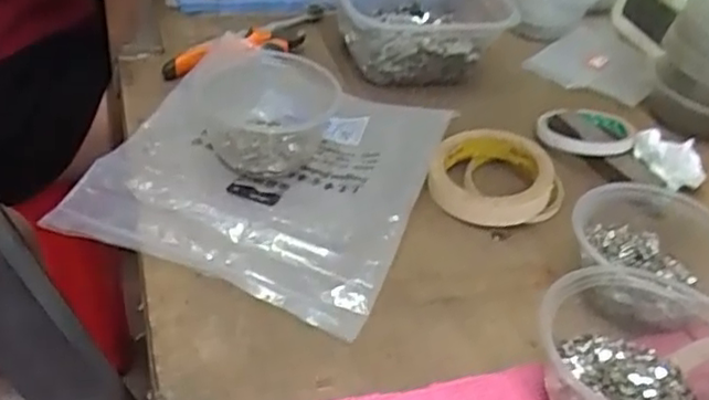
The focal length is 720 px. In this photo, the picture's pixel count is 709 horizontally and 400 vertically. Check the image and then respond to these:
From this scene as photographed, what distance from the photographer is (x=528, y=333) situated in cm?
48.4

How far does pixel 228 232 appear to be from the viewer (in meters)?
0.523

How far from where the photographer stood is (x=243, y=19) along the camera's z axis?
778 millimetres

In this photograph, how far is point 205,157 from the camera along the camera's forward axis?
586 millimetres

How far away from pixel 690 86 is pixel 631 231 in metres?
0.200

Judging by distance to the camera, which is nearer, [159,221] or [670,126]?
[159,221]

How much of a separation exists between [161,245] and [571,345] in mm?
277

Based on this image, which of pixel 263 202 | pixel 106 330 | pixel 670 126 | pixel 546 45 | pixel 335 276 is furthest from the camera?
pixel 106 330

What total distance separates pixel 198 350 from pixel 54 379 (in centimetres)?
55.3

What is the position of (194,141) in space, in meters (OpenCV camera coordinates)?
(-0.129, -0.047, 0.585)

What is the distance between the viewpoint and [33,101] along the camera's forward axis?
0.818m

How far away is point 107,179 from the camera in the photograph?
21.65 inches

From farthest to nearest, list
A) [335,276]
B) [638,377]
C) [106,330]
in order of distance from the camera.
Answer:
[106,330] → [335,276] → [638,377]

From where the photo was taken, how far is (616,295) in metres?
0.485

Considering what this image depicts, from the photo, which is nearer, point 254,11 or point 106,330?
point 254,11

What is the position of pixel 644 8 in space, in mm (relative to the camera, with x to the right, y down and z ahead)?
(333, -220, 831)

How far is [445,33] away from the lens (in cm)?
67.2

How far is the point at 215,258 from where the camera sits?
49.9cm

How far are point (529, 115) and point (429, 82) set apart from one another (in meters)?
0.103

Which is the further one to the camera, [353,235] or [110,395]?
[110,395]

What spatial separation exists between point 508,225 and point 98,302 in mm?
820

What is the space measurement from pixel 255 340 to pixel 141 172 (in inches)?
7.27

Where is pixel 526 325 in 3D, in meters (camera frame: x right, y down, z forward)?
(0.116, 0.084, 0.487)
